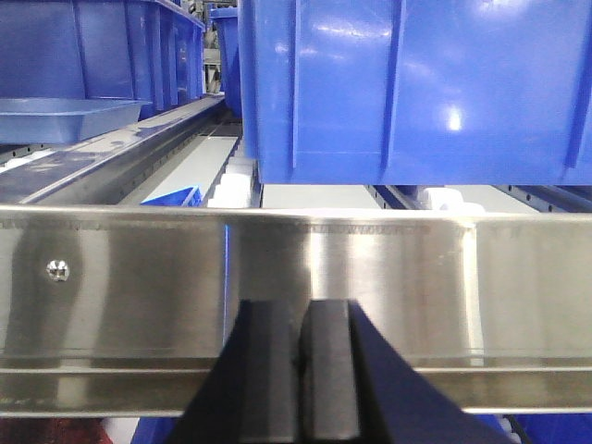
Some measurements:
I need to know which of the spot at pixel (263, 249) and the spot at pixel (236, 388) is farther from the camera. the spot at pixel (263, 249)
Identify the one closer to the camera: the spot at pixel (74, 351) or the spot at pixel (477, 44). the spot at pixel (74, 351)
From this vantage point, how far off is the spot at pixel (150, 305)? 7.8 inches
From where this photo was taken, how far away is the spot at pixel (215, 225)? 7.8 inches
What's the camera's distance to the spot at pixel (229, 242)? 7.9 inches
